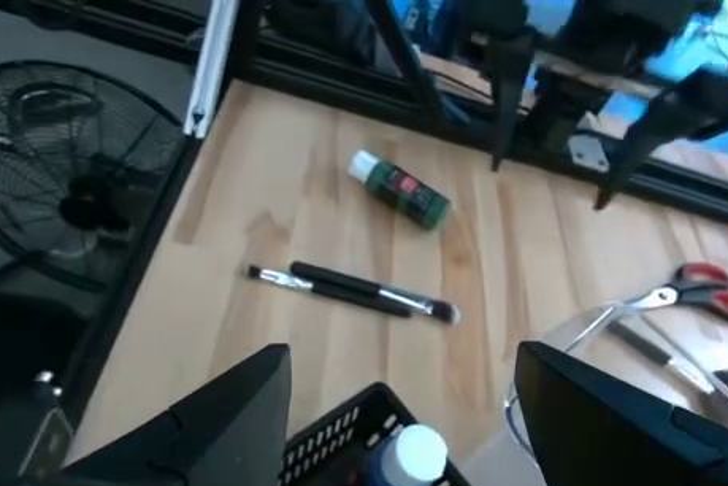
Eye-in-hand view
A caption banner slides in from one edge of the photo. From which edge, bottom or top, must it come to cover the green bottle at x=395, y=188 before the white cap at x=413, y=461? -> top
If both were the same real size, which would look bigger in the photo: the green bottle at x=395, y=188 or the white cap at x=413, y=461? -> the white cap
